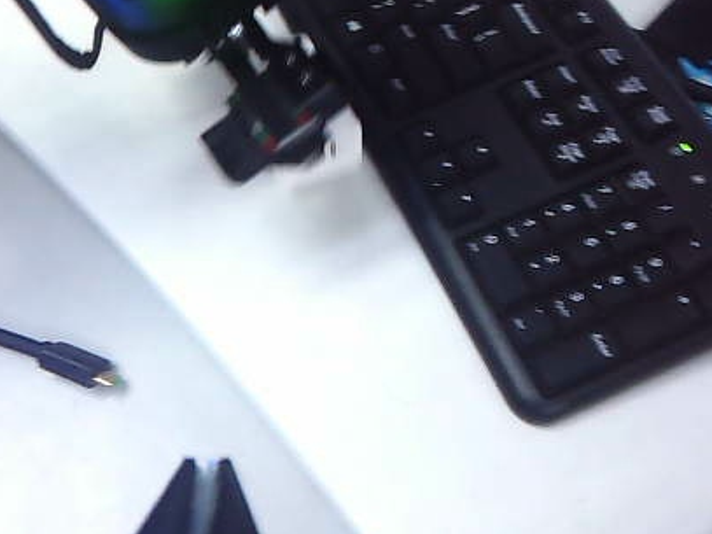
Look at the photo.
1. Is the keyboard at (602, 242) left or right of the gripper, and by how much? (in cm) Positive means right.
14.8
2. Quick check: fingertips to the keyboard at (602, 242), along the approach axis, how far? (in cm)
22.6
